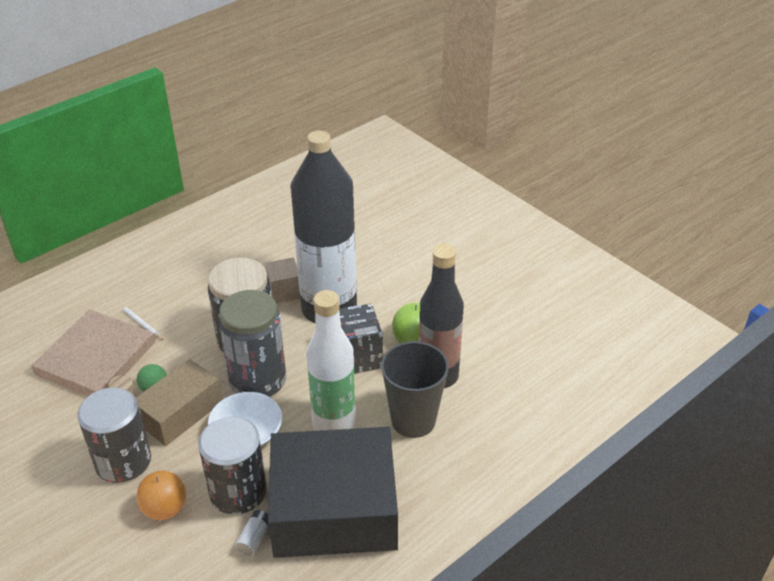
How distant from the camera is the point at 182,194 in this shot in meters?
3.12

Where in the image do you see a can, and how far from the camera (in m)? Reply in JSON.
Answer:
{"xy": [114, 435], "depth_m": 1.162}

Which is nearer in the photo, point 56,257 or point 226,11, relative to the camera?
point 56,257

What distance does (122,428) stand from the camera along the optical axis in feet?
3.82

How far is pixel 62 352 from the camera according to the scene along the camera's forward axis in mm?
1374

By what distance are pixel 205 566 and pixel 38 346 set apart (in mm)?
480

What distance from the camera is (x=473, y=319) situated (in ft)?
4.77

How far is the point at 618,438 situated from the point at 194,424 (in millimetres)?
678

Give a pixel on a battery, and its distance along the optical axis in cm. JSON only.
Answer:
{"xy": [252, 533], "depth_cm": 114.1}

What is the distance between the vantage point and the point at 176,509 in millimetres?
1166

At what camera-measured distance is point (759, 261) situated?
285.9cm

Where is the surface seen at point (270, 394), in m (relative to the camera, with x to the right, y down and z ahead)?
(-0.164, 0.147, 1.328)

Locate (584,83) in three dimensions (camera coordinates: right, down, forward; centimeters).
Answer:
(76.3, -79.8, 364.3)

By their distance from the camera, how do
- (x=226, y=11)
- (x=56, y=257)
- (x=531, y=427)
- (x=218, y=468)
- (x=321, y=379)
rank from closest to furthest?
(x=218, y=468)
(x=321, y=379)
(x=531, y=427)
(x=56, y=257)
(x=226, y=11)

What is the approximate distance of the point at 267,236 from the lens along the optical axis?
1.60m

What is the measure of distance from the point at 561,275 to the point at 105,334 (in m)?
0.72

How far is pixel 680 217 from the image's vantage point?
9.906ft

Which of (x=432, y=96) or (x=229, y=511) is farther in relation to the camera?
(x=432, y=96)

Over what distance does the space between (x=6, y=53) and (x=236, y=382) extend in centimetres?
275.2
